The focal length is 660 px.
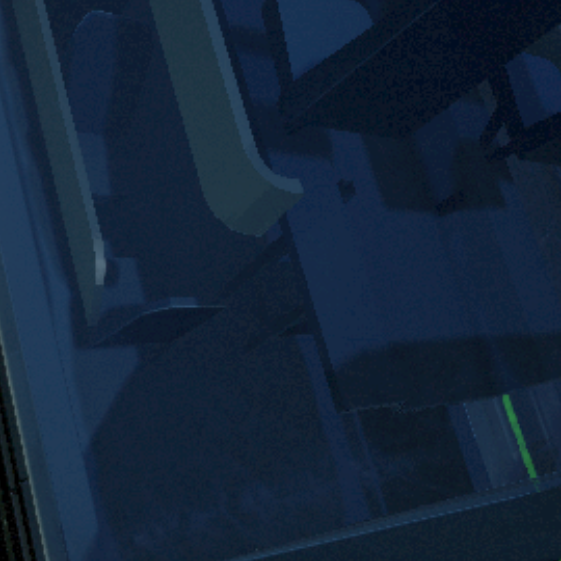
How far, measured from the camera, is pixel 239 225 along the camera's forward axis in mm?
2156

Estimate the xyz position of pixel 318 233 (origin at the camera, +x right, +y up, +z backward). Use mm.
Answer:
(125, 143, -2504)

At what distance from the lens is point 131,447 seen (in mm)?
3674

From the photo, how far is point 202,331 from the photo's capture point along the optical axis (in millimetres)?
4368

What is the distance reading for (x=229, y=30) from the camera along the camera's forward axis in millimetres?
2728

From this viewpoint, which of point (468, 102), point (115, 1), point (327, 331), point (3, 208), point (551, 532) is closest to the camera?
point (551, 532)

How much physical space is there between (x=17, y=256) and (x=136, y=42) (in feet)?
4.73

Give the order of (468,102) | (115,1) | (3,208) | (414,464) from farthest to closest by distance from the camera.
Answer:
(414,464) > (115,1) > (468,102) > (3,208)

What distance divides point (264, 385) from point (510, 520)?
3207 millimetres

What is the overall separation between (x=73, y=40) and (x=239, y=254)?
1.78 metres

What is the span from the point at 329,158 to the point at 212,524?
2138mm

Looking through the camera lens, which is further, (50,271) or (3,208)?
(50,271)

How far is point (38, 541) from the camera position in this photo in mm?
2848

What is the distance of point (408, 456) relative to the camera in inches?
176

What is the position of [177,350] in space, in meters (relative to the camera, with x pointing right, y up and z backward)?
(-0.66, -0.45, -4.19)

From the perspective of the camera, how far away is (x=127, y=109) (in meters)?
4.11

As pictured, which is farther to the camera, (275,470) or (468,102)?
(275,470)

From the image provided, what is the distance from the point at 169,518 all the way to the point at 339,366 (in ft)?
6.22

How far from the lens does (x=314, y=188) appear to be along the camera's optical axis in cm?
261

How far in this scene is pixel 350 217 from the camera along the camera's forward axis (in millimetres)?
2924

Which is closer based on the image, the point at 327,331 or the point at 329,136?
the point at 327,331

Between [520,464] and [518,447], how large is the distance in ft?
0.80

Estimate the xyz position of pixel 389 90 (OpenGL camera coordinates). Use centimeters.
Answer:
(31, 54, -223)
